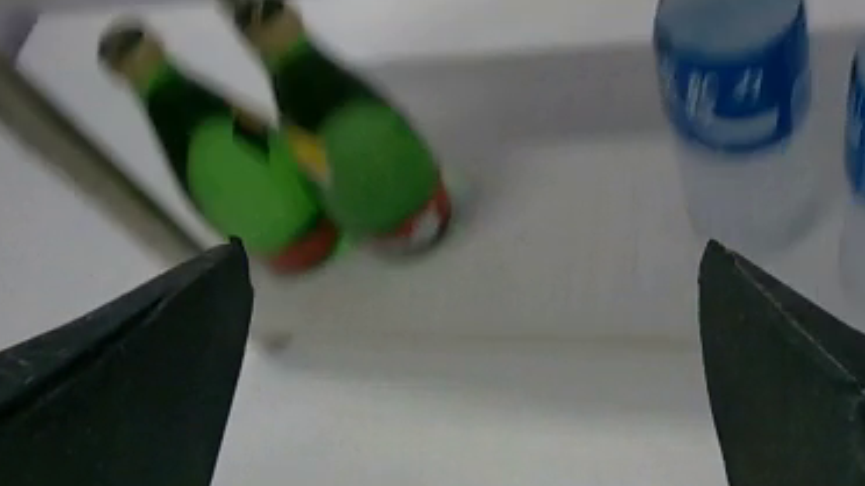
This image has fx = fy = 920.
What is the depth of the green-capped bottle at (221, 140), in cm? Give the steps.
True size ~ 5.3 cm
Opposite edges: (174, 171), (260, 116)
Apparent size = sqrt((260 - 174)**2 + (171 - 116)**2) = 102 px
Distance from the camera = focal length * true size / apparent size = 920 * 5.3 / 102 = 47.8 cm
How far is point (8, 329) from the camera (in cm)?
67.6
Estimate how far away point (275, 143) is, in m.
0.48
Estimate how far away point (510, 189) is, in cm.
54.1
